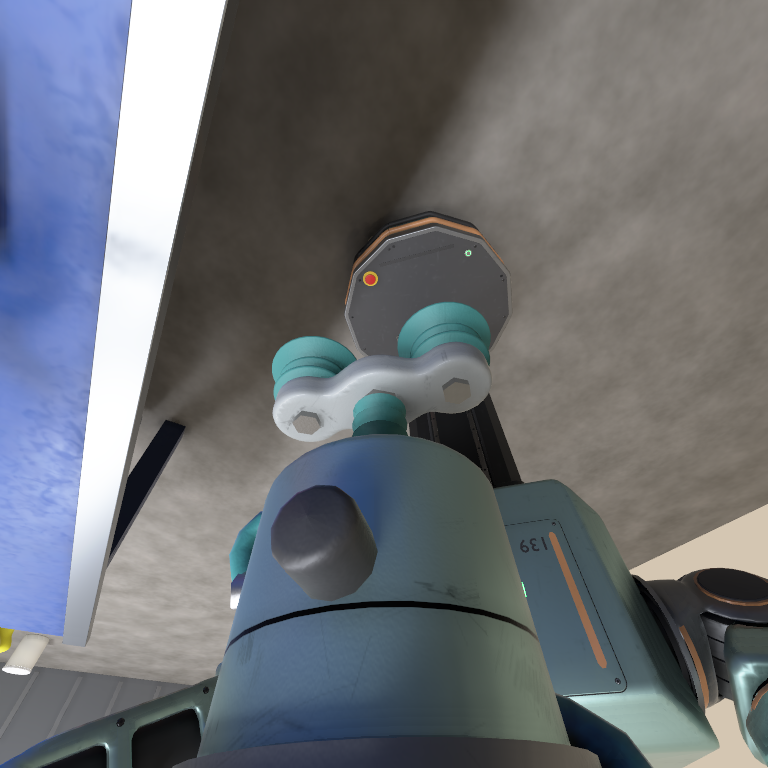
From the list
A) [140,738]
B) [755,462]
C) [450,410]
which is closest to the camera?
[450,410]

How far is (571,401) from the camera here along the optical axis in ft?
5.950

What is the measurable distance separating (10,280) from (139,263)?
0.192 metres

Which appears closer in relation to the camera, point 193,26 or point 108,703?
point 193,26

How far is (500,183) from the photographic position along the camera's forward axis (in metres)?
1.212

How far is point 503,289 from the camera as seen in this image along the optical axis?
1.173 metres

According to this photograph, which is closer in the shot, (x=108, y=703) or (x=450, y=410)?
(x=450, y=410)

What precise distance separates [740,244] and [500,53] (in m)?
1.118

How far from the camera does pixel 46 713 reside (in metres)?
4.110

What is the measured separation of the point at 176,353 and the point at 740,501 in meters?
3.429

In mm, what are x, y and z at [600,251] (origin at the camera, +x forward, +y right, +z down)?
(1355, 803, -491)

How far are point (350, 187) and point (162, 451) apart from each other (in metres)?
1.451

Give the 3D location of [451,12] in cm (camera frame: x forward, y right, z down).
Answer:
(96.2, 17.8, -97.8)

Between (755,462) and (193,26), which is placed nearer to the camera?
(193,26)

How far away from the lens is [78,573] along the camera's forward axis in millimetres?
931

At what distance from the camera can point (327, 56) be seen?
3.324 feet

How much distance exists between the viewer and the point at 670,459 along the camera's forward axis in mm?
2097

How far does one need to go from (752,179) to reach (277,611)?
6.039 ft

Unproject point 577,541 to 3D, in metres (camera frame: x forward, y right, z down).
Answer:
(0.440, 0.233, 0.190)

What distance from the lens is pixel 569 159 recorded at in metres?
1.172

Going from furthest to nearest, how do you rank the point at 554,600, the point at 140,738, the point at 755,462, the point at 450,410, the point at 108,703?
the point at 108,703, the point at 755,462, the point at 554,600, the point at 140,738, the point at 450,410

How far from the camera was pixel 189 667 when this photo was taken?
4.397 m

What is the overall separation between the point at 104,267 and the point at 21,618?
4.576ft
